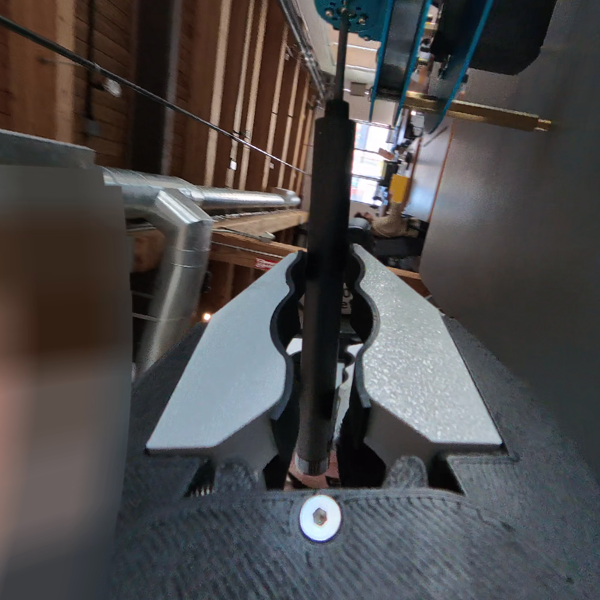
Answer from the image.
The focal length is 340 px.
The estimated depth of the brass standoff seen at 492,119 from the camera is 14 centimeters.
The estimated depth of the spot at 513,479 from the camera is 6 centimeters.
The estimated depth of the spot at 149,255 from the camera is 285 centimeters.
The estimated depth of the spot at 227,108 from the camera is 471 centimeters.
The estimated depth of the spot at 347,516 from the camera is 5 centimeters.
